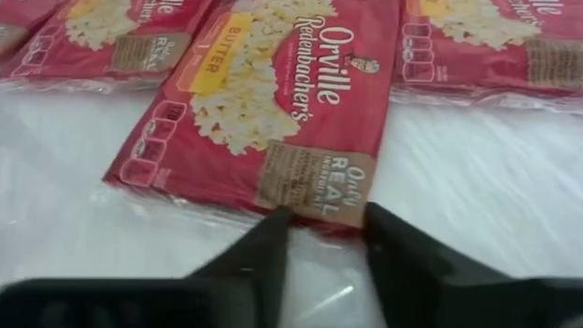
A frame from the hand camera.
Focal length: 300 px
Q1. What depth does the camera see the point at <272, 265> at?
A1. about 75 millimetres

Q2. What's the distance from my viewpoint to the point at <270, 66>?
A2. about 130 millimetres

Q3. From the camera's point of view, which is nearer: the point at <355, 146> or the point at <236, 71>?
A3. the point at <355, 146>

